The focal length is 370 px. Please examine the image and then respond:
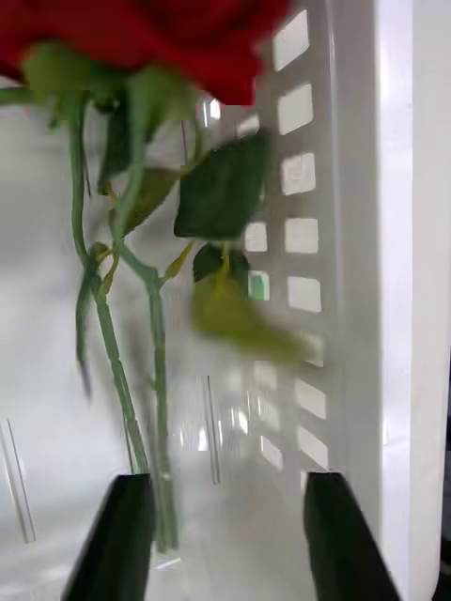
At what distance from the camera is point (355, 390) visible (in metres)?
0.149

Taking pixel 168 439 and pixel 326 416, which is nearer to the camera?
pixel 326 416

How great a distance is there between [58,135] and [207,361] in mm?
136

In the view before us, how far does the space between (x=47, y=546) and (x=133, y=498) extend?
0.489 ft

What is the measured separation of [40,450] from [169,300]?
0.104 meters

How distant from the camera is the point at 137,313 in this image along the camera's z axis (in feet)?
0.635

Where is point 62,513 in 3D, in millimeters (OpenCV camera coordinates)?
(-87, 117, 202)

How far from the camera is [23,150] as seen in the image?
16.8 cm

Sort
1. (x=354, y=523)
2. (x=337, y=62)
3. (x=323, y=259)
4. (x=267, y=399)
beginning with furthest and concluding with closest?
(x=267, y=399) > (x=323, y=259) > (x=337, y=62) > (x=354, y=523)

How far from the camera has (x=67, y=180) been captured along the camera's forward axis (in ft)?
0.574

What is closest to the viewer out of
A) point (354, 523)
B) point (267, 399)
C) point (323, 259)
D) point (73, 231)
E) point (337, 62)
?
point (354, 523)

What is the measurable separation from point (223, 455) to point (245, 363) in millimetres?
60

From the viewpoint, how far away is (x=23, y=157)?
0.168 m

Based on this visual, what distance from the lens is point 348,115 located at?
0.413 ft

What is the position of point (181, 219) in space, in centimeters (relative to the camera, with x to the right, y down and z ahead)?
(-1.8, -3.8, 17.1)

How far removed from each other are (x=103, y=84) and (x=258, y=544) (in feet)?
0.782

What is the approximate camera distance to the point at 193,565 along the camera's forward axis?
8.52 inches

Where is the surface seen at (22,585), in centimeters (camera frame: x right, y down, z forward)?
(-10.8, 15.4, 19.8)

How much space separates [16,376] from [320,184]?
0.168m

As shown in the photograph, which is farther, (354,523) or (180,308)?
(180,308)

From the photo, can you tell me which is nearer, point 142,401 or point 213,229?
point 213,229

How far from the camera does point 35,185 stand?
17.1 centimetres

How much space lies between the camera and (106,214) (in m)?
0.182
